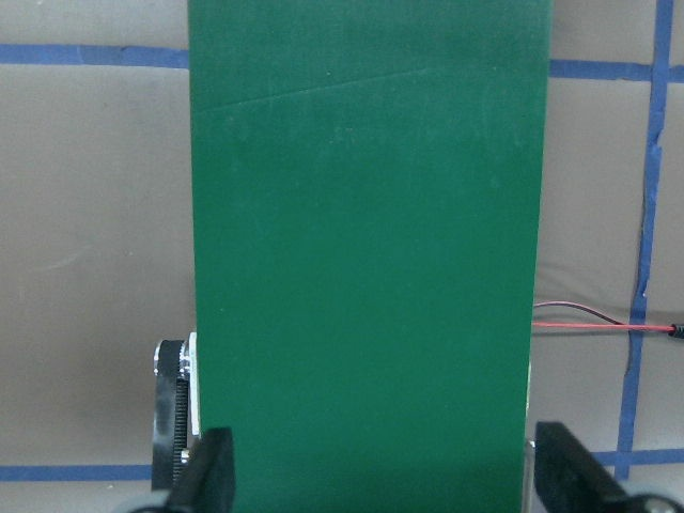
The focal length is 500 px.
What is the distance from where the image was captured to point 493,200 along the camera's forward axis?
0.216 meters

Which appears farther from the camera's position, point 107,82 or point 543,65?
point 107,82

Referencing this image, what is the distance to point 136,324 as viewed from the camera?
286mm

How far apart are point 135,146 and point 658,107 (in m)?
0.299

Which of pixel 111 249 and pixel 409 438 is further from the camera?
pixel 111 249

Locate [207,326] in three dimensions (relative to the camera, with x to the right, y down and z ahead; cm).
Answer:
(-5.9, 3.0, 21.6)

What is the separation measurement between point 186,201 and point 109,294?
0.227 feet

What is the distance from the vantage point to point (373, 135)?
0.210 metres

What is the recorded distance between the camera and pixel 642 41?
0.926 feet

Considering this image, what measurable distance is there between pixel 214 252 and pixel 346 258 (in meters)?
0.057

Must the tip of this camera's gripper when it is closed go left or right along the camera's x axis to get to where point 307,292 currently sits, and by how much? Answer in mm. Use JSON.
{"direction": "left", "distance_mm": 28}

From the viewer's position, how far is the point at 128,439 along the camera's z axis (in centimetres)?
29.5

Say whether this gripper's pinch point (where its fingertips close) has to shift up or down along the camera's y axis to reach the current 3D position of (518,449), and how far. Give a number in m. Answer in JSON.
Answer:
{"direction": "down", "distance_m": 0.033}

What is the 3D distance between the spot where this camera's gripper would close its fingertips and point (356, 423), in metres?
0.070

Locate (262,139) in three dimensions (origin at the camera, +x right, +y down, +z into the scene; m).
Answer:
(-0.034, -0.049, 0.207)

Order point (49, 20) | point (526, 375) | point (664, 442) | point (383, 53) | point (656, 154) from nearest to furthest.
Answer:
point (383, 53), point (526, 375), point (49, 20), point (656, 154), point (664, 442)

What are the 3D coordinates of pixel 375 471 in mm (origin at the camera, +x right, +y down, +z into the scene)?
(15, 100, 231)

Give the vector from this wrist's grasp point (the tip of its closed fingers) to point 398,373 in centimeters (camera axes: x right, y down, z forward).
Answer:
(1.3, -0.5, 6.5)

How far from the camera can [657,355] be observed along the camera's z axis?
309 millimetres

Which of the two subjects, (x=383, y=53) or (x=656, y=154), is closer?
(x=383, y=53)

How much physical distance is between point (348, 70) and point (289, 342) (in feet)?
0.391

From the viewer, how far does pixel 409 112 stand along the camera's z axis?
0.210 m

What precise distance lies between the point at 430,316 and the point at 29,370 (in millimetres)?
232

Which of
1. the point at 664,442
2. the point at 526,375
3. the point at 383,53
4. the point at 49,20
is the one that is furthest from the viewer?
the point at 664,442

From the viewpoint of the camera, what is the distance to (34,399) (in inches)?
11.33

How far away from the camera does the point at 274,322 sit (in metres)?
0.218

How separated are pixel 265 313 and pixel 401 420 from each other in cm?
8.0
